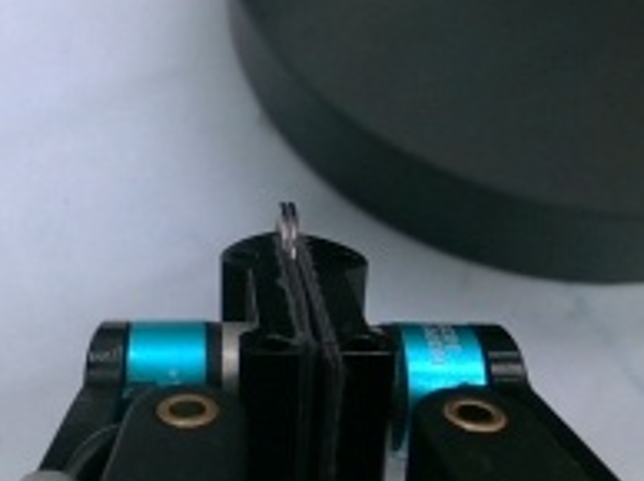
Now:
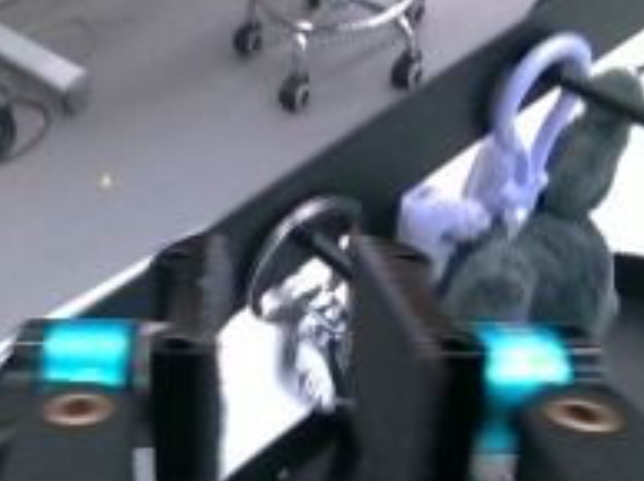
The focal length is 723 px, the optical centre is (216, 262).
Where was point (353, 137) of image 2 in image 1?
moved
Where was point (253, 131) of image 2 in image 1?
out of view
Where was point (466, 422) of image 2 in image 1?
on the gripper
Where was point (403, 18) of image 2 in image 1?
out of view
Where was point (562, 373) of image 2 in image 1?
on the gripper
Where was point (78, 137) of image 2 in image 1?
out of view
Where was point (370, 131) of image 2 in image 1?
moved
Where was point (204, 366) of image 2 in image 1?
on the gripper
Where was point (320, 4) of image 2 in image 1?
out of view
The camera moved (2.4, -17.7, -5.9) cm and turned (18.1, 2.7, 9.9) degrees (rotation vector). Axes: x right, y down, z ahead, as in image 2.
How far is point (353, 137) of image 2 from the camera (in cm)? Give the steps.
Match in image 1: it moved, so can't triangulate
Depth ≈ 13.4 cm
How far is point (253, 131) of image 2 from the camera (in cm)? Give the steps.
Match in image 1: out of view, so can't triangulate
Depth ≈ 141.2 cm
